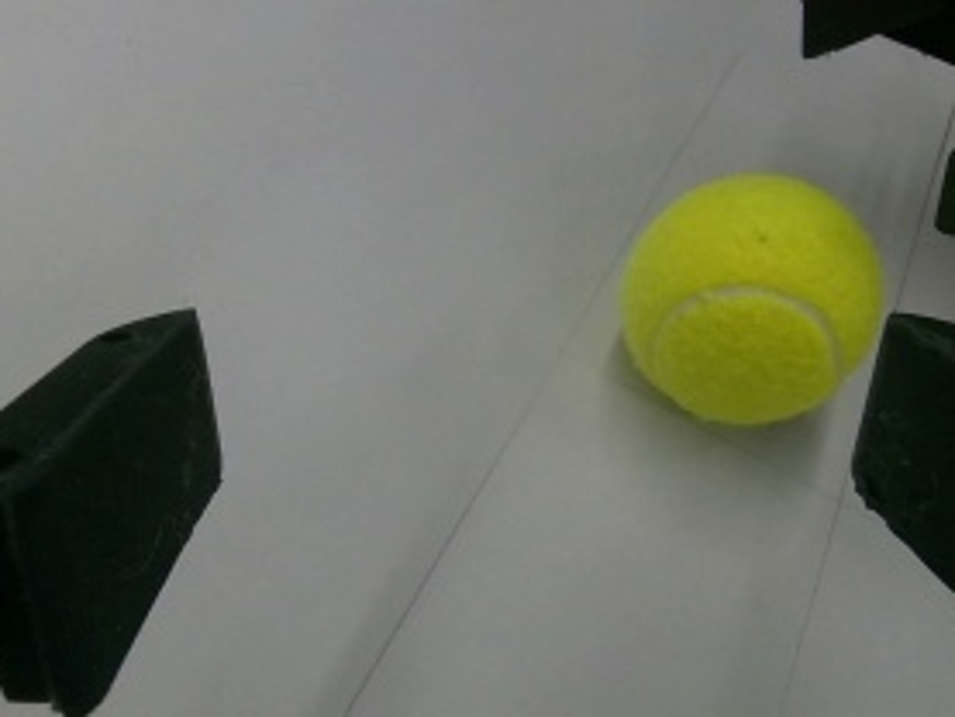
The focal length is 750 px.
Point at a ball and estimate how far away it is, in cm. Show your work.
Pixel: (753, 298)
Edges: (622, 299), (880, 299)
Apparent size = 880 - 622 = 258 px
Physical size ≈ 6.4 cm
Distance = focal length * physical size / apparent size = 750 * 6.4 / 258 = 18.6 cm
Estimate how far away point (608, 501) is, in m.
0.20
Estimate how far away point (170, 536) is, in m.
0.09
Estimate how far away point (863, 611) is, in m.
0.20
